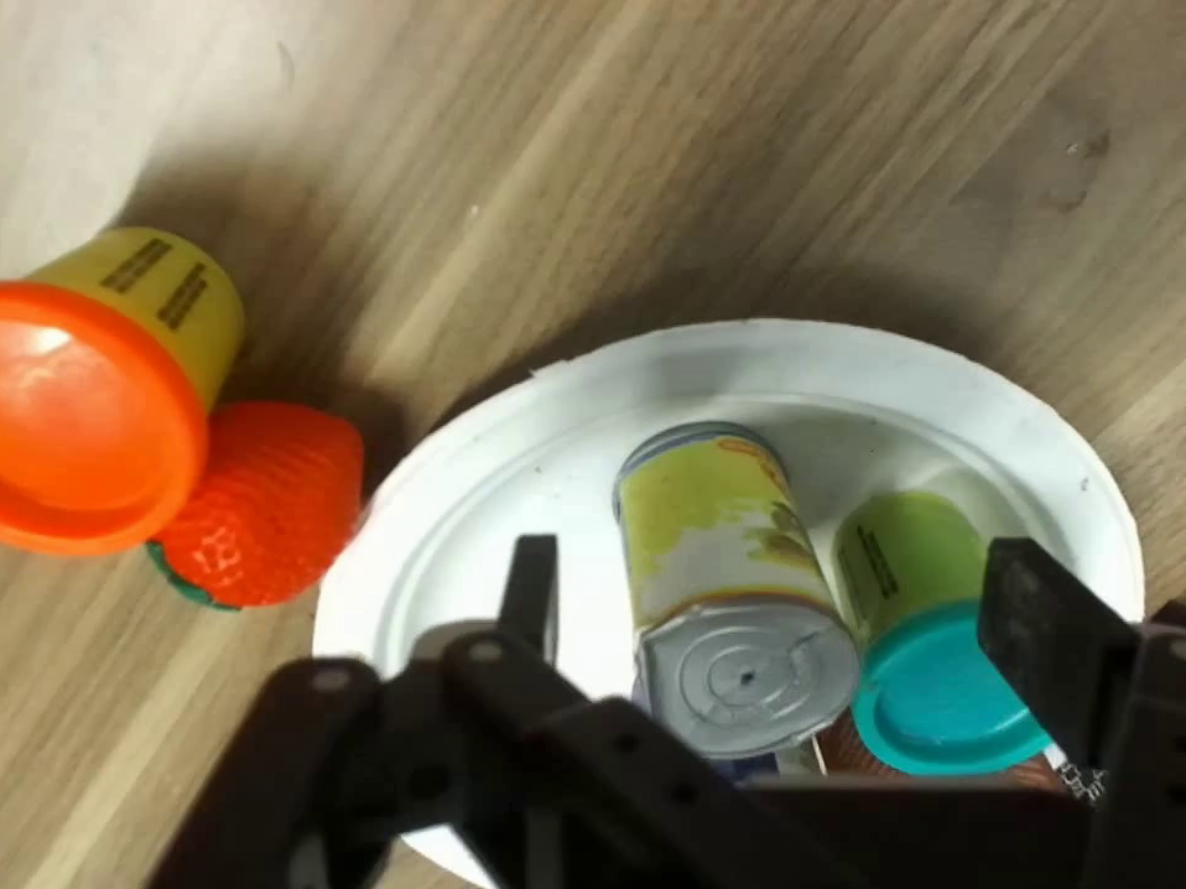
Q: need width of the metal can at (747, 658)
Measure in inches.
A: 1.6 in
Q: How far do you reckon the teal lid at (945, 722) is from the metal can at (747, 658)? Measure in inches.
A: 2.5 in
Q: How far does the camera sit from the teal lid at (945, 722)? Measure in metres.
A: 0.209 m
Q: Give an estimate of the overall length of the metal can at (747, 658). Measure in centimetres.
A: 7.6 cm
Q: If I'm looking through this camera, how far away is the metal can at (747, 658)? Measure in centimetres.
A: 17.7 cm
